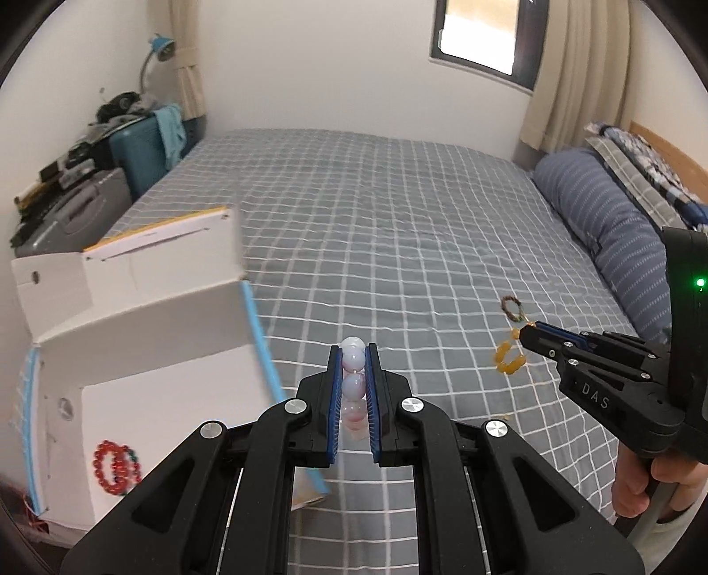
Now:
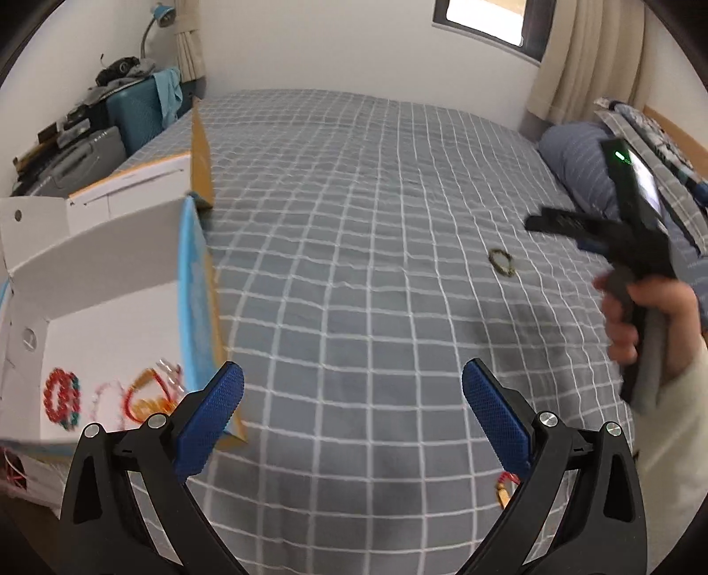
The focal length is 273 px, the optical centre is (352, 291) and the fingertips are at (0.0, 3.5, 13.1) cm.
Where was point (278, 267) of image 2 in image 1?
[325, 335]
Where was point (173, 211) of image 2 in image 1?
[232, 294]
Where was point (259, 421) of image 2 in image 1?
[335, 477]
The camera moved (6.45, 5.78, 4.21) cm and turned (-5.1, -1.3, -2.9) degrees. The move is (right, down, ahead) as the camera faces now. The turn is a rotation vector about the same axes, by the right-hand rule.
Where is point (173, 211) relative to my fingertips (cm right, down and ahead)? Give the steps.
In image 1: (232, 294)
Lens distortion: too large to triangulate
Estimated depth ≈ 24.1 cm
Right of the camera ≈ -19.4 cm
Down from the camera ≈ -8.7 cm
From the fingertips = (right, down, depth) - fingertips = (-19.4, -8.7, 24.1) - (0.0, 3.5, 13.1) = (-19.4, -12.2, 11.0) cm
Between the fingers? no
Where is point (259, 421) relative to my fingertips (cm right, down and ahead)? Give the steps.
In image 1: (335, 477)
Lens distortion: too large to triangulate
Estimated depth ≈ 22.2 cm
Right of the camera ≈ -8.6 cm
Down from the camera ≈ 12.1 cm
From the fingertips = (right, down, depth) - fingertips = (-8.6, 12.1, 22.2) - (0.0, 3.5, 13.1) = (-8.6, 8.6, 9.1) cm
Between the fingers? no
